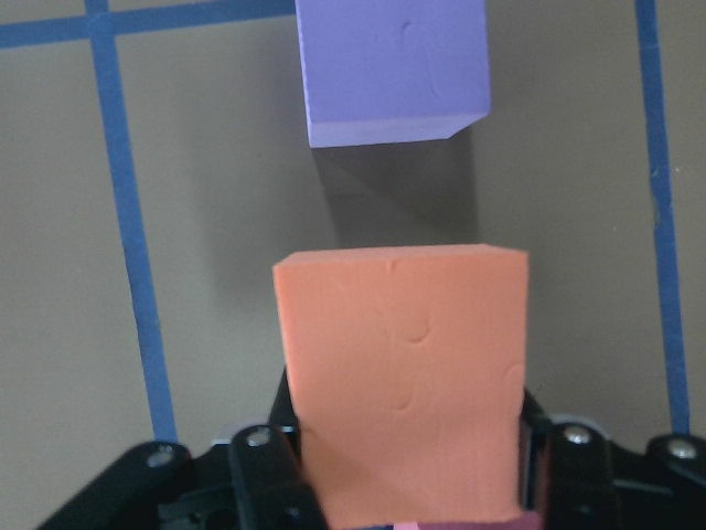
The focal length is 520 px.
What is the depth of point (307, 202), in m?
0.237
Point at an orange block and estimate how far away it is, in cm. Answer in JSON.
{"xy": [403, 337], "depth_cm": 12.4}
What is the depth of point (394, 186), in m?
0.239
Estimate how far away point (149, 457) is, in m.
0.100
